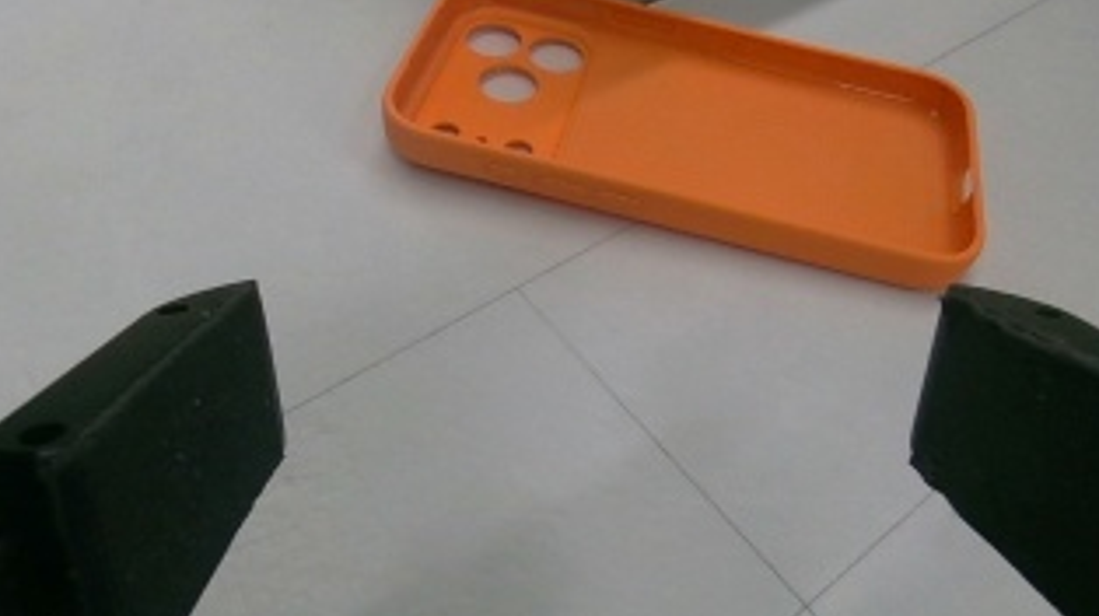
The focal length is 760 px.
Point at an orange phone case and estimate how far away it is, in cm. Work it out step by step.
Pixel: (705, 117)
Edges: (403, 53), (980, 197)
Size in the image = sqrt((980 - 403)**2 + (197 - 53)**2) = 595 px
Physical size ~ 15.6 cm
Distance from the camera = focal length * physical size / size in the image = 760 * 15.6 / 595 = 19.9 cm
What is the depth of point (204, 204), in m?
0.186
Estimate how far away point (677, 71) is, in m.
0.222
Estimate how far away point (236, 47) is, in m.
0.219
